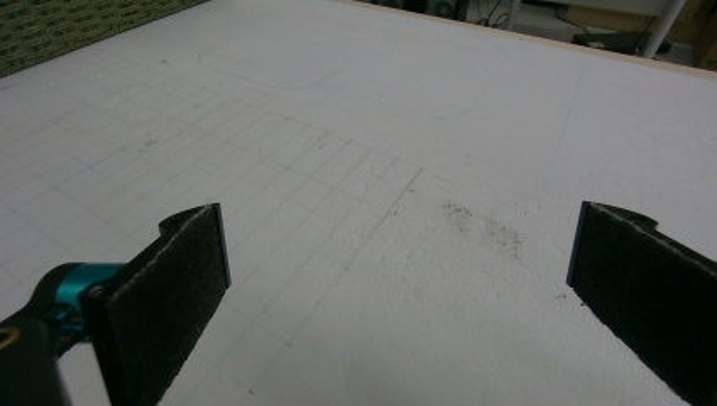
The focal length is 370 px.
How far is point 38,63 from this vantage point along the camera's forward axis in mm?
363

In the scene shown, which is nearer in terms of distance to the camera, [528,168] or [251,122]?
[528,168]

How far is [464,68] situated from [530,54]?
0.264 ft

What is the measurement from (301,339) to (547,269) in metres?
0.129

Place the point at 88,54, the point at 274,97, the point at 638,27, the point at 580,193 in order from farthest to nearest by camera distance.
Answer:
1. the point at 638,27
2. the point at 88,54
3. the point at 274,97
4. the point at 580,193

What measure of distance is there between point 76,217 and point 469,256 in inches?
9.00

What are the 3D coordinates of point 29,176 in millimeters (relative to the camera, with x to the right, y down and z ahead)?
(-219, -17, 244)

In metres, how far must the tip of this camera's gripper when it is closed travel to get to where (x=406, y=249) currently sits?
0.091

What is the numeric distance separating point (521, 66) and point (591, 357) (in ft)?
0.932

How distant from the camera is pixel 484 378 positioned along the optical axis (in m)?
0.152

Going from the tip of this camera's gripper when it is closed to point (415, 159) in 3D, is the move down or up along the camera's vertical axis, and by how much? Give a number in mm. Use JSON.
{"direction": "up", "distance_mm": 36}

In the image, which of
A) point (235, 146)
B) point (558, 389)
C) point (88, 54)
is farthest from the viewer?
point (88, 54)

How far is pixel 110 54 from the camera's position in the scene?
1.240 feet

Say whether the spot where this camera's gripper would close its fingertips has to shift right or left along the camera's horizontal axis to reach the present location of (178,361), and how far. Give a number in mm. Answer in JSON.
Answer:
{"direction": "left", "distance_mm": 43}

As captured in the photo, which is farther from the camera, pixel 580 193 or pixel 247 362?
pixel 580 193

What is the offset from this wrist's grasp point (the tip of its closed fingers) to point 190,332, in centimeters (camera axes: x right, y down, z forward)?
(-4.3, 2.0, -3.8)

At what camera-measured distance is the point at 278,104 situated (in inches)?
12.07

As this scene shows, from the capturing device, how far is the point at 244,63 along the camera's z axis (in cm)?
36.2

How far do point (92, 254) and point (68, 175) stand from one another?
83 mm

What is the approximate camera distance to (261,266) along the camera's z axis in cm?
19.2

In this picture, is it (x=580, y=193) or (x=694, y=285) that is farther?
(x=580, y=193)

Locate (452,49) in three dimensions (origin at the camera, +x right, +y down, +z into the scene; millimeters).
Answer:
(98, -159, 381)

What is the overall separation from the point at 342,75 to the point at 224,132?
0.414 ft

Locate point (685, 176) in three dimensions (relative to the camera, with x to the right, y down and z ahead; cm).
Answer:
(21.6, -1.7, 24.1)

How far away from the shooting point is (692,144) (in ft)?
0.871

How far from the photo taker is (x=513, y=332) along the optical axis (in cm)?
16.6

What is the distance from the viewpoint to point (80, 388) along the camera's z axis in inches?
5.88
